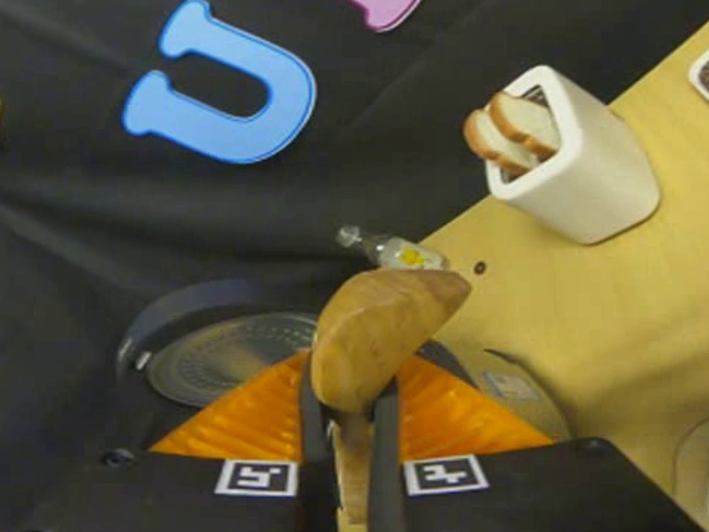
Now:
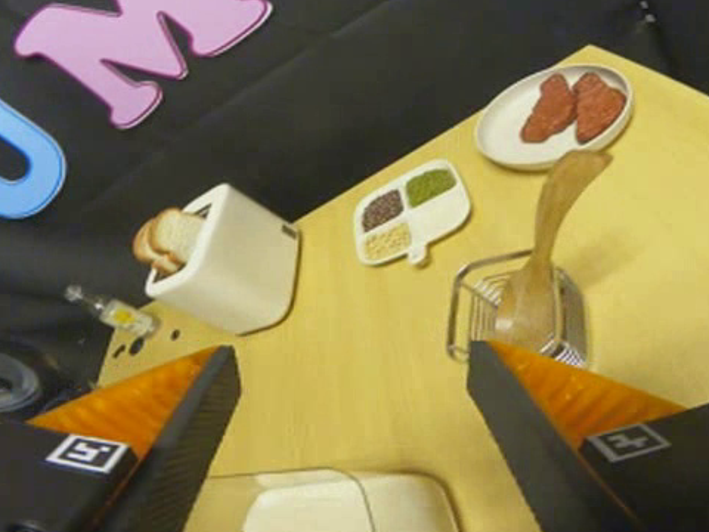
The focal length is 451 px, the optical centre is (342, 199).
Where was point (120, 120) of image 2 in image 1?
[378, 22]
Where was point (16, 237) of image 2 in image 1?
[249, 189]
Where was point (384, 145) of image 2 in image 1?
[652, 27]
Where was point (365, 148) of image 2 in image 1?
[637, 31]
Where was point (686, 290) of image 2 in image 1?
out of view
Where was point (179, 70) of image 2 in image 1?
out of view
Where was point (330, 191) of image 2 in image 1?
[612, 79]
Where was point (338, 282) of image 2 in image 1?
out of view
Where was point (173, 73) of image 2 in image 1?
out of view
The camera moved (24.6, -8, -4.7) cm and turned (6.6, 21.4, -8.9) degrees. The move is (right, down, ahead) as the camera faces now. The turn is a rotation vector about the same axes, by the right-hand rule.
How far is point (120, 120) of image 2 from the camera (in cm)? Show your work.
In image 1: (378, 22)
Lens distortion: too large to triangulate
Estimated depth ≈ 70.5 cm
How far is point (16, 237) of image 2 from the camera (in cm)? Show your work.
In image 1: (249, 189)
Lens distortion: too large to triangulate
Estimated depth ≈ 78.5 cm
